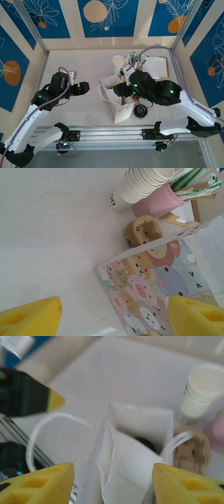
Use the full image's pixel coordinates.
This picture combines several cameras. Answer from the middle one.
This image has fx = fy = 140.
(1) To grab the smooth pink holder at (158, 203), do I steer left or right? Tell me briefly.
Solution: Right for the smooth pink holder at (158, 203).
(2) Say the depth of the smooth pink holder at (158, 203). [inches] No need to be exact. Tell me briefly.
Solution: That's 16 inches.
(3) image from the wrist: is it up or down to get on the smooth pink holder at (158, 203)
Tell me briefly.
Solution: Move up in the image.
